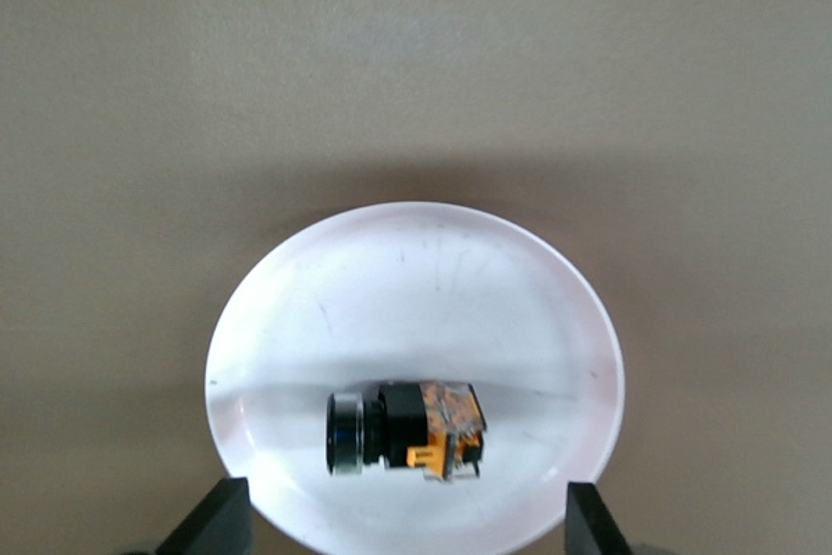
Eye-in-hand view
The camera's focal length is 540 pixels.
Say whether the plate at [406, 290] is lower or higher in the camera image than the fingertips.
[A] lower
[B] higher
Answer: B
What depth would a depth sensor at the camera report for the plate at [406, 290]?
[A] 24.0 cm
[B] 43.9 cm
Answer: A
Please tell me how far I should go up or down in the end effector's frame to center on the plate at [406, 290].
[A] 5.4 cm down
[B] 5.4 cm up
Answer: B
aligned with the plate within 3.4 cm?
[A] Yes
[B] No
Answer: B
